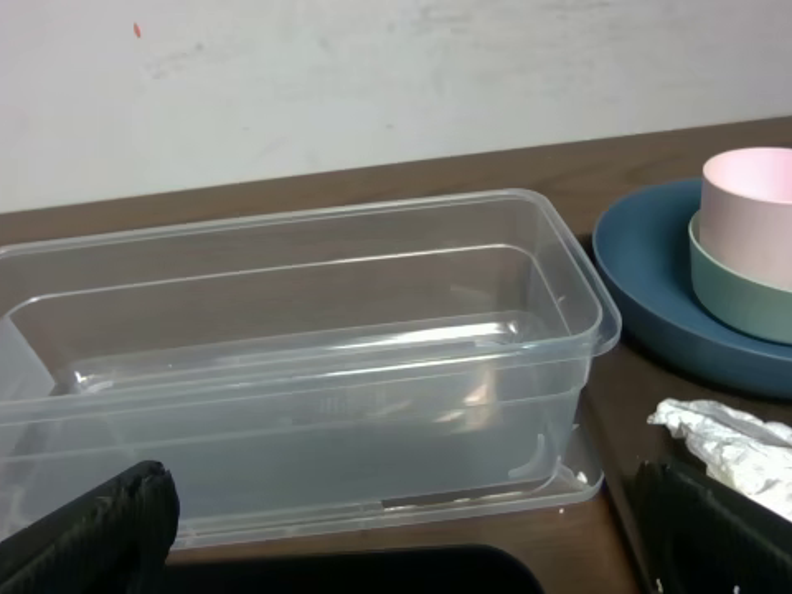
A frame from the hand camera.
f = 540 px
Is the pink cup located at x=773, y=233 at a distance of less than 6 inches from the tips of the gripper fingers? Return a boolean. false
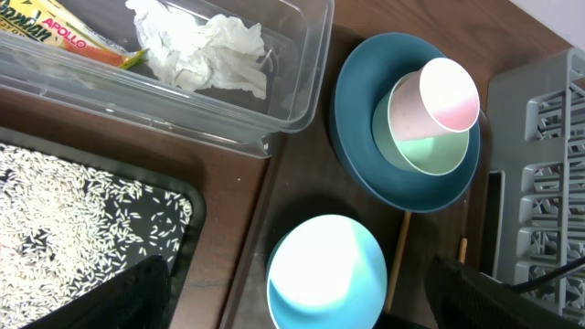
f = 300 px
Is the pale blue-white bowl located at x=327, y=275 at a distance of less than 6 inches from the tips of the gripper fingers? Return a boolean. false
